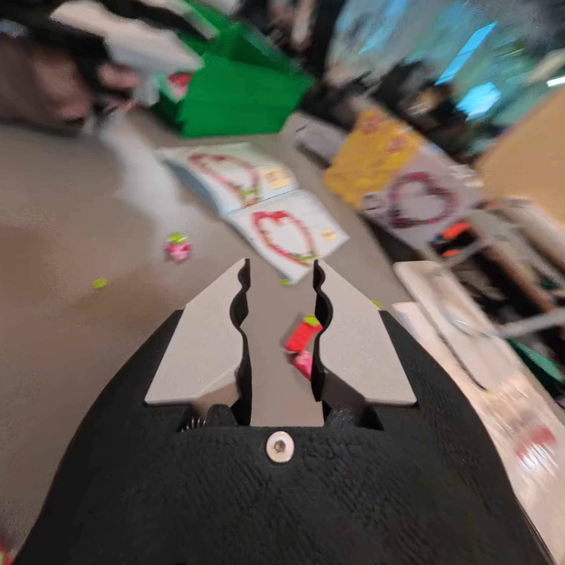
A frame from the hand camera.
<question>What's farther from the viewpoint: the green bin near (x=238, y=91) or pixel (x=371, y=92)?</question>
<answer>pixel (x=371, y=92)</answer>
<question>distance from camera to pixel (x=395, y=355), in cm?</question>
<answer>about 7.5 cm</answer>
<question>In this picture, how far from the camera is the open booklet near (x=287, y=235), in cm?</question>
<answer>about 32.6 cm</answer>
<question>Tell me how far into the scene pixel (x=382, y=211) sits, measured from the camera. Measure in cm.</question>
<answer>about 46.4 cm</answer>
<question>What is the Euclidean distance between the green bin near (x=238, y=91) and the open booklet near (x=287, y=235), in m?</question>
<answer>about 0.236 m</answer>
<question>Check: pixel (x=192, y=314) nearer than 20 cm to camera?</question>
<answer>yes</answer>
